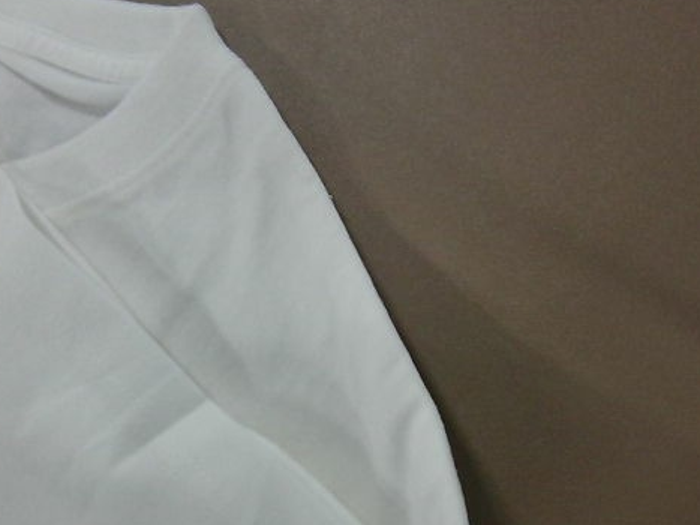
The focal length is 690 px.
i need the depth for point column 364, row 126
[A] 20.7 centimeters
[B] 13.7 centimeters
[A] 20.7 centimeters
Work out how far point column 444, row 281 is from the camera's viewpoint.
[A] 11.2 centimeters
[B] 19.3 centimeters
[B] 19.3 centimeters
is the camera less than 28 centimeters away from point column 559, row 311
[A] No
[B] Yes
[B] Yes
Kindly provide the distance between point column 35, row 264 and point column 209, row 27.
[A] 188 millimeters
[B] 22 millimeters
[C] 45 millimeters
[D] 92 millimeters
[D] 92 millimeters
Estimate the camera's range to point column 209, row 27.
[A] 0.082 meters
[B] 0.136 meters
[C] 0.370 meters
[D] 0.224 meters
[D] 0.224 meters
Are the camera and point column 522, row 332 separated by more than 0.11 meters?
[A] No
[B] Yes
[B] Yes
